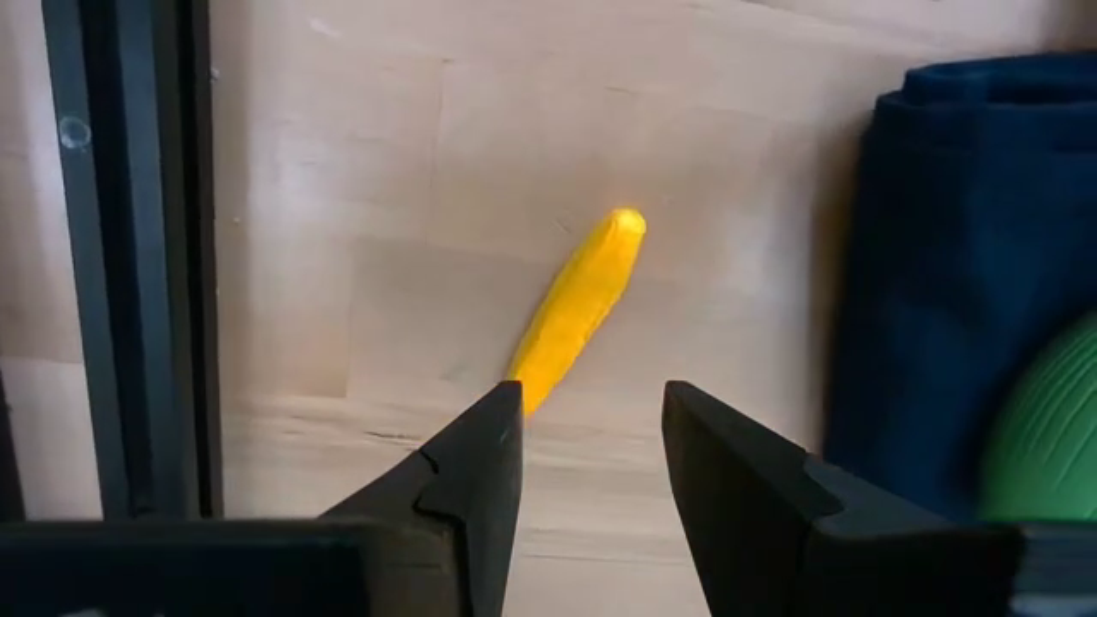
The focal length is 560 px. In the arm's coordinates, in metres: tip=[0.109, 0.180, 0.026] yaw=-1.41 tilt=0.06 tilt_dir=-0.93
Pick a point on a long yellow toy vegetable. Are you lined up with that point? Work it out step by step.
Long yellow toy vegetable: pixel (592, 280)
Spot straight below the gripper: (583, 343)
Gap right in the picture: about 0.002 m
Gap up in the picture: about 0.018 m
Picture right, in the arm's axes = (cos(yaw), sin(yaw)) = (cos(-1.41), sin(-1.41)) = (0.160, -0.987)
Picture up, in the arm's axes = (-sin(yaw), cos(yaw)) = (0.987, 0.160)
Move = gap right * picture right + gap up * picture up = 0.002 * (0.160, -0.987) + 0.018 * (0.987, 0.160) = (0.018, 0.001) m
New position = tip + move = (0.109, 0.180) + (0.018, 0.001) = (0.127, 0.181) m
Length of the move = sqrt(0.018^2 + 0.001^2) = 0.018 m
Lined up (within 0.02 m)? 0.018 < 0.02, so yes
